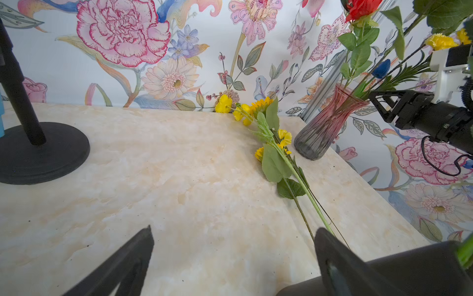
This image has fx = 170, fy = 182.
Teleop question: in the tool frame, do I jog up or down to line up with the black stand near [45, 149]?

Down

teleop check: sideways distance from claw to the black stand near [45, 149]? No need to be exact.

Left: 28 centimeters

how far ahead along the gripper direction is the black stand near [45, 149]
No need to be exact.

About 15 centimeters

